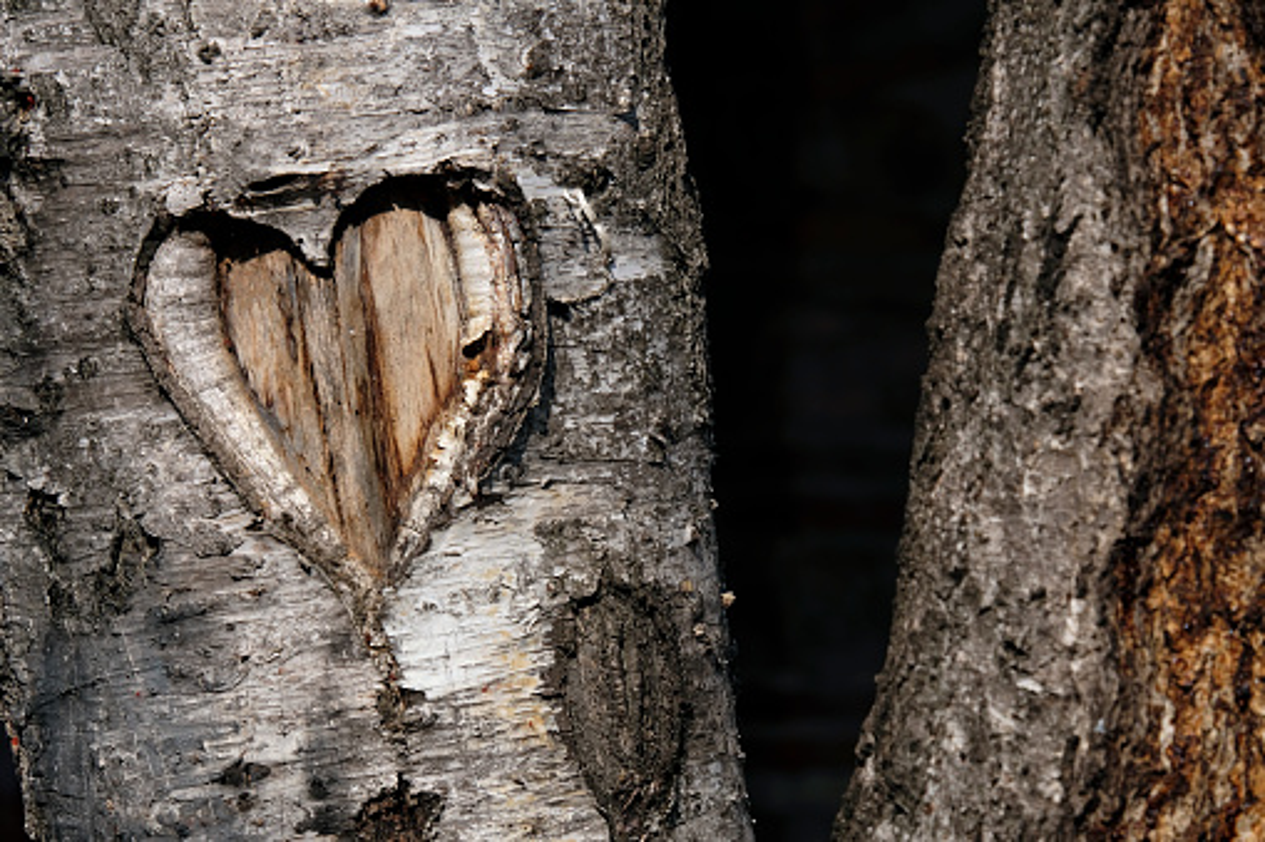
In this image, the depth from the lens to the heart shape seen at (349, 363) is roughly 68.0 cm.
